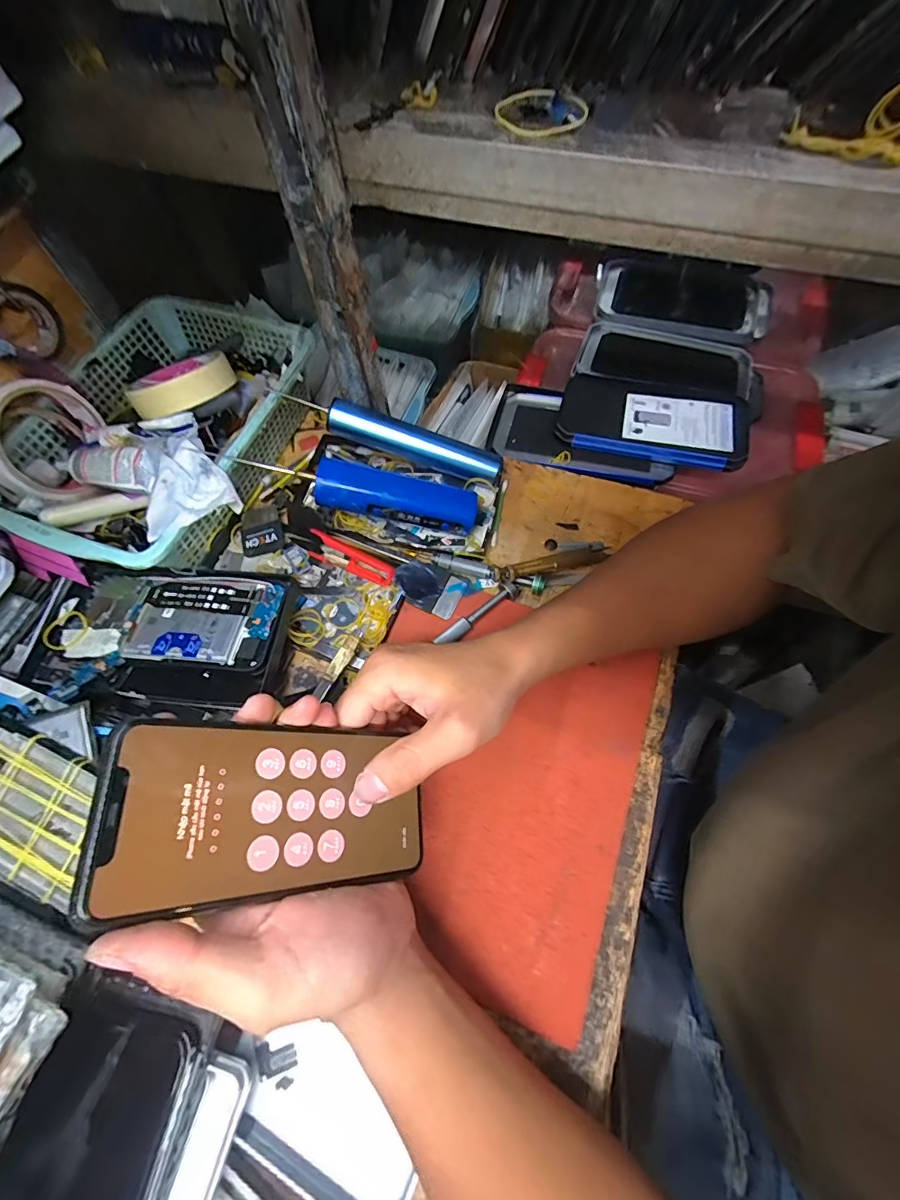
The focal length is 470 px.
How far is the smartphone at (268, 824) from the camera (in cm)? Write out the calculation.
Edge pixels: (78, 860), (420, 802)
Actual span across the line of sight: about 16.7 cm
Span in pixels = sqrt((420 - 78)^2 + (860 - 802)^2) = 347 px
Distance = focal length * actual span / span in pixels = 470 * 16.7 / 347 = 22.6 cm
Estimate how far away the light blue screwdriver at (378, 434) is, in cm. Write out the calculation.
Edge pixels: (281, 397), (500, 475)
Actual span across the line of sight: about 20.6 cm
Span in pixels = sqrt((500 - 281)^2 + (475 - 397)^2) = 232 px
Distance = focal length * actual span / span in pixels = 470 * 20.6 / 232 = 41.7 cm
